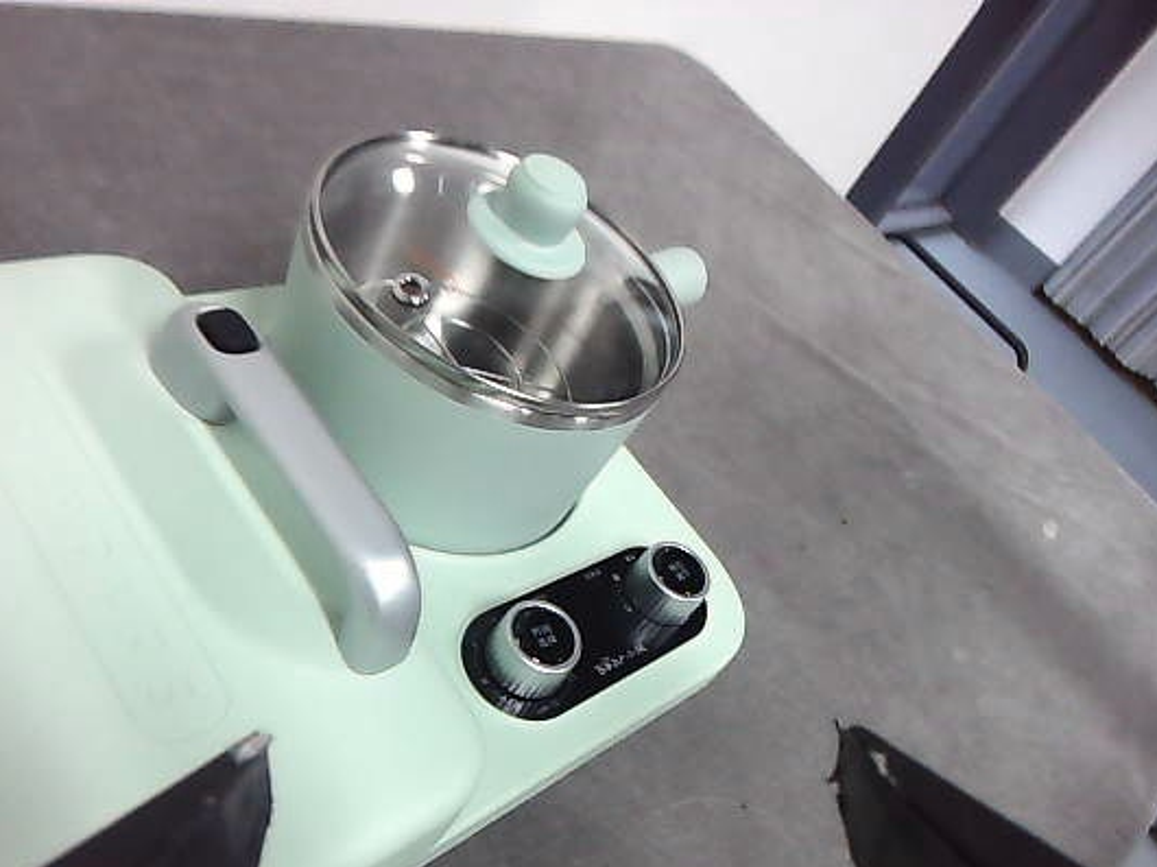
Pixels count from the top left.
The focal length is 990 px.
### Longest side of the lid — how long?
15 cm

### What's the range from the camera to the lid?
37 cm

